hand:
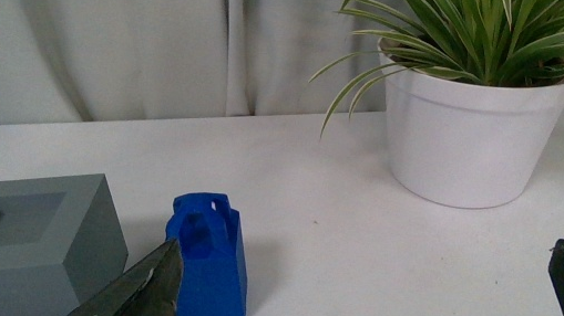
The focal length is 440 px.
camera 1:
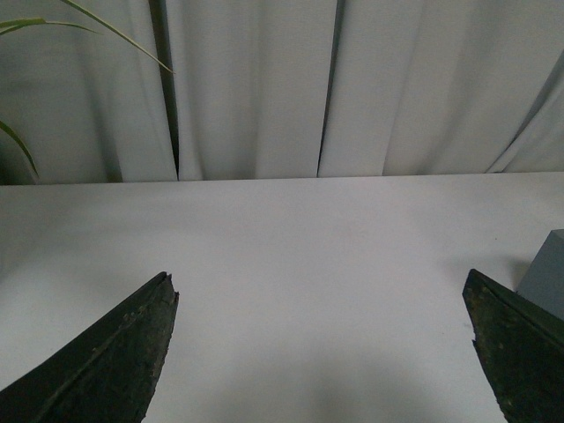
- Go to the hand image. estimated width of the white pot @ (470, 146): 14.3 cm
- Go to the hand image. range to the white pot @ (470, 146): 37.4 cm
